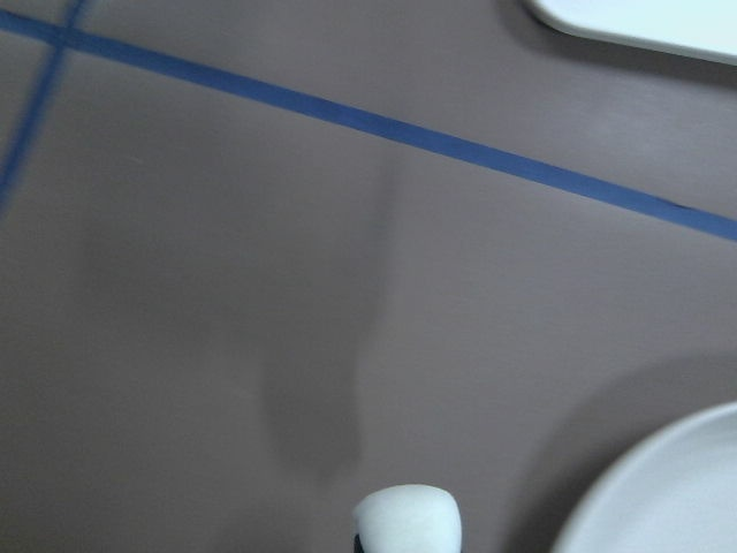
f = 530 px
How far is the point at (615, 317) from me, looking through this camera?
253 mm
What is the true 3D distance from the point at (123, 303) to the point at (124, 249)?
26 mm
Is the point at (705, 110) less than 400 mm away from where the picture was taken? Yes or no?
yes
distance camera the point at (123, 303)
250 mm
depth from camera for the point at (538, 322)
252 mm
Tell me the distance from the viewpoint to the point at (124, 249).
252 mm
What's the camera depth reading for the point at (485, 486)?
246 mm
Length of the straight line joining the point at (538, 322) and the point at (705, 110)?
134 mm
